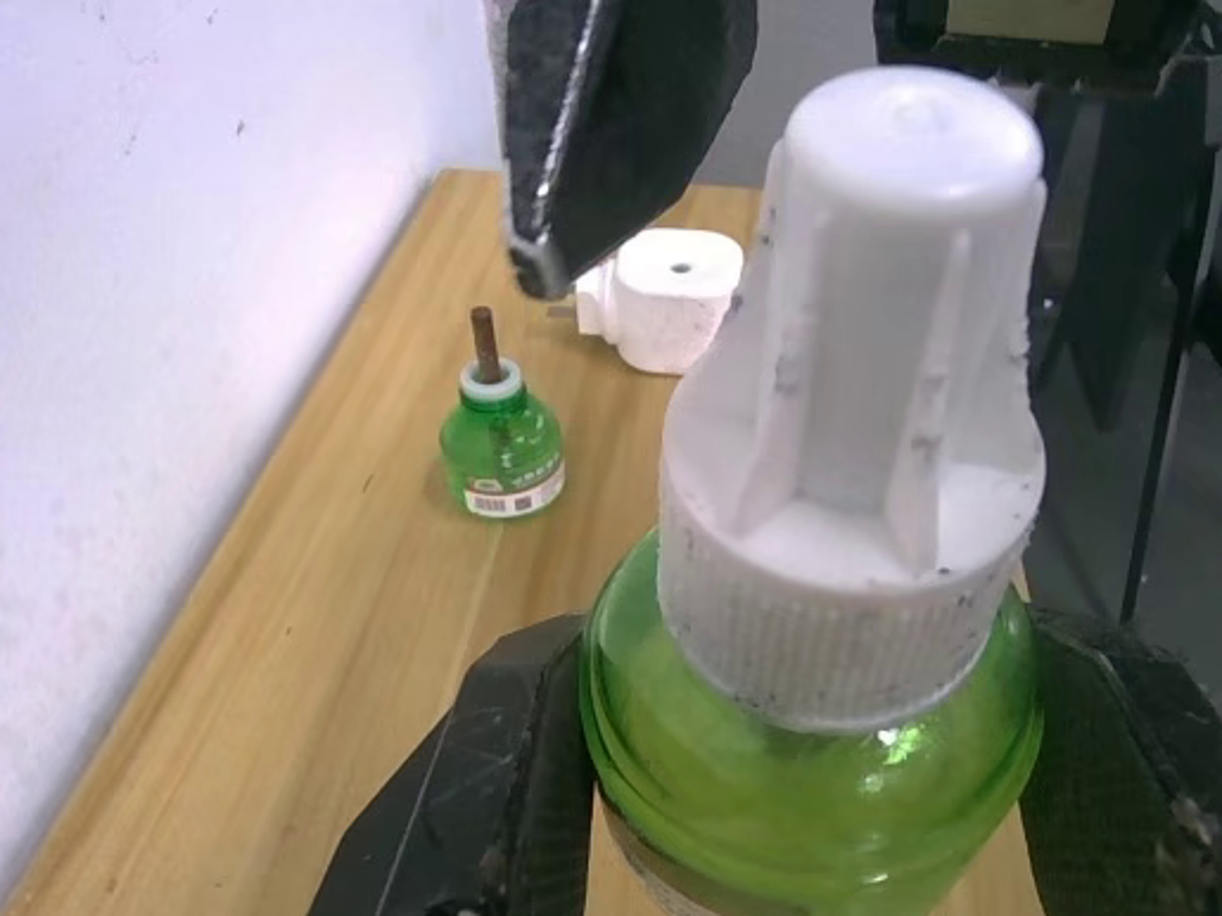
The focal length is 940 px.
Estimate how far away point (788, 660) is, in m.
0.064
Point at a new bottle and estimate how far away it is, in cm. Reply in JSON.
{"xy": [807, 758], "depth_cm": 7.0}
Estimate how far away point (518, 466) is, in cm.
34.1
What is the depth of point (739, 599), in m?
0.062
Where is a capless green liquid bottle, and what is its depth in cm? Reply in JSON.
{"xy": [501, 437], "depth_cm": 33.5}
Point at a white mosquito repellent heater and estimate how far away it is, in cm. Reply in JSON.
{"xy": [663, 297], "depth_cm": 39.1}
